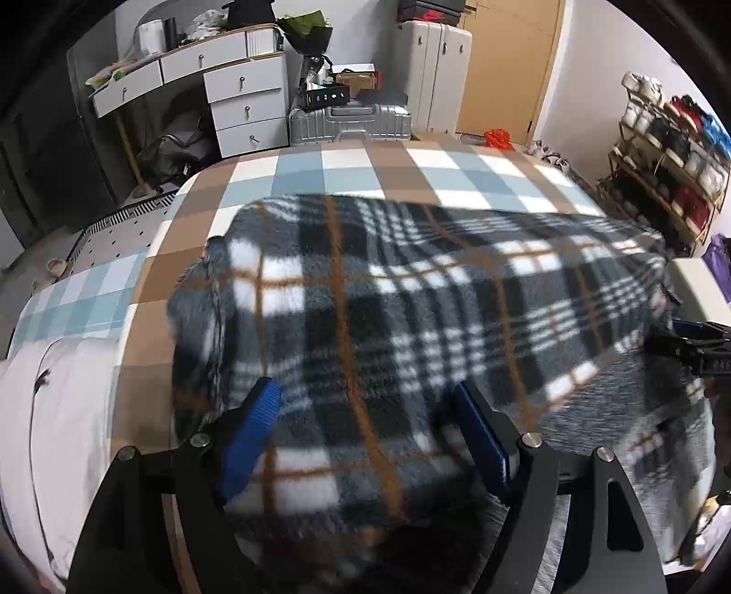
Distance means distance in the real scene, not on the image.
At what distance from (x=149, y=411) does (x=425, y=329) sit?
17.0 cm

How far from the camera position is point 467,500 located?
0.09 m

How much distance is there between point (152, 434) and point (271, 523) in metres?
0.10

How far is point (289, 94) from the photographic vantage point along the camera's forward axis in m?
0.89

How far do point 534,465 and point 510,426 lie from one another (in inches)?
0.80

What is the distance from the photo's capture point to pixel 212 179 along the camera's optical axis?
279 mm

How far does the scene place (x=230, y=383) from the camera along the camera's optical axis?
10.6cm

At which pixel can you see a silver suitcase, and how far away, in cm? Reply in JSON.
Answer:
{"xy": [350, 121], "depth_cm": 84.1}

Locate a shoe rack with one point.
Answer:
(672, 151)

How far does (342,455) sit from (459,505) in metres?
0.05

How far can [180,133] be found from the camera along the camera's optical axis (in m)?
0.90

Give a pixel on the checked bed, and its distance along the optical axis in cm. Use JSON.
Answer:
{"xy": [366, 174], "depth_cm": 28.0}

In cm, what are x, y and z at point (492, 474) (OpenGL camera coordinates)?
(3.8, -4.9, -6.7)

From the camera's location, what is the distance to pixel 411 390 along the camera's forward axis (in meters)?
0.11

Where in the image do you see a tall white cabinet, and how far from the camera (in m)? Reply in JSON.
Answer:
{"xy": [439, 73], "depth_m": 0.858}

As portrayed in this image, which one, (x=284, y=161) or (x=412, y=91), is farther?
(x=412, y=91)

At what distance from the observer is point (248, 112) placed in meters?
0.89

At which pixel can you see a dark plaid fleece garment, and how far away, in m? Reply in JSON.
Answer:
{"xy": [411, 293], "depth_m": 0.135}

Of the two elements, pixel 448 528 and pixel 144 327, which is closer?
pixel 448 528

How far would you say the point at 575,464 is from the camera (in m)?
0.06

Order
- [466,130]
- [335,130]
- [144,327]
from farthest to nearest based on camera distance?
[466,130]
[335,130]
[144,327]

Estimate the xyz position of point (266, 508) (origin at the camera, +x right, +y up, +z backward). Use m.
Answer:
(-0.036, -0.073, -0.080)
